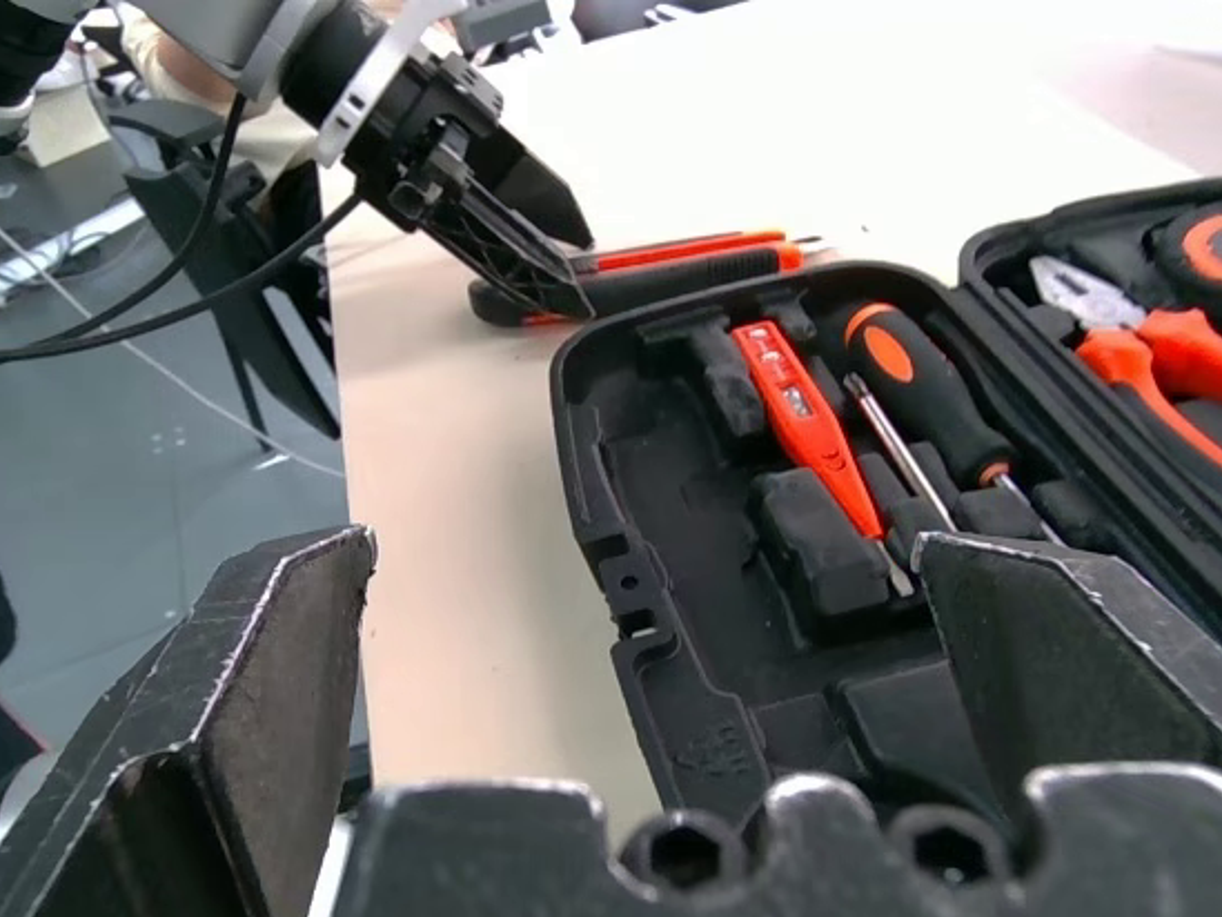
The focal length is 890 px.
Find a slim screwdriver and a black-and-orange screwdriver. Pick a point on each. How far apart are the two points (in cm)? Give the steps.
Slim screwdriver: at (907, 372), depth: about 27.6 cm
Black-and-orange screwdriver: at (809, 432), depth: about 26.5 cm
Offset across the image: about 3.9 cm
Depth offset = 27.6 - 26.5 = 1.1 cm
Total distance = sqrt(offset across the image^2 + depth offset^2) = sqrt(3.9^2 + 1.1^2) = 4.1 cm
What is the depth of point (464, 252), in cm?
34.5
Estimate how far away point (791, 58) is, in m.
0.543
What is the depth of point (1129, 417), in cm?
24.3
